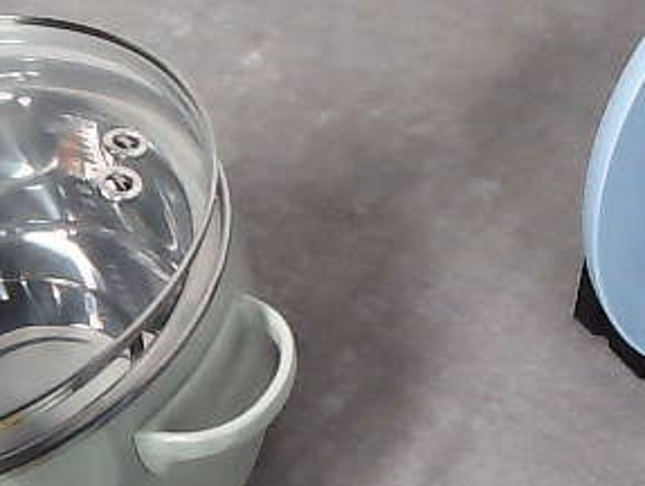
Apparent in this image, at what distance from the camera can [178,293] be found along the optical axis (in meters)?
0.364

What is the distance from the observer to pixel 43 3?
0.766m

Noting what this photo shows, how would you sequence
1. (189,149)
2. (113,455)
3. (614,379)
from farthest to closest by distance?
1. (614,379)
2. (189,149)
3. (113,455)

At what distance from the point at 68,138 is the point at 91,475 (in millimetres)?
180

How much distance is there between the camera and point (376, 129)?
25.04 inches

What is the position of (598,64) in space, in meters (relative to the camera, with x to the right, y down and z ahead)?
(0.172, -0.110, 0.664)

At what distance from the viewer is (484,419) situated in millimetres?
481

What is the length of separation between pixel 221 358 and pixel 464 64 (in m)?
0.367

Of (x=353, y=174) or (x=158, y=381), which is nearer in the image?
(x=158, y=381)

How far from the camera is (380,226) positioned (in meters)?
0.578

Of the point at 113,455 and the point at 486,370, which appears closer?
the point at 113,455

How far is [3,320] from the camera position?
1.666 feet

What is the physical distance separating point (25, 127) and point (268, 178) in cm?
18.1

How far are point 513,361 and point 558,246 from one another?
0.274 ft

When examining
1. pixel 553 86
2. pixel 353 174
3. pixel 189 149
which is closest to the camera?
pixel 189 149

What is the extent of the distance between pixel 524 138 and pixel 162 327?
13.10 inches

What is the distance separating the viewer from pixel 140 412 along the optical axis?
341 mm

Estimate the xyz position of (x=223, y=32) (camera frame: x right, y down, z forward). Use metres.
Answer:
(-0.069, -0.144, 0.722)

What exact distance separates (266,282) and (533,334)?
0.144 m

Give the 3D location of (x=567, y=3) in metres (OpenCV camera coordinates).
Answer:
(0.163, -0.158, 0.713)

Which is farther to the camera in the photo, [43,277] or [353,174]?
[353,174]

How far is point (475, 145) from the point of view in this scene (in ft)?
2.030

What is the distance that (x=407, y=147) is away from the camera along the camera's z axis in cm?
62.2
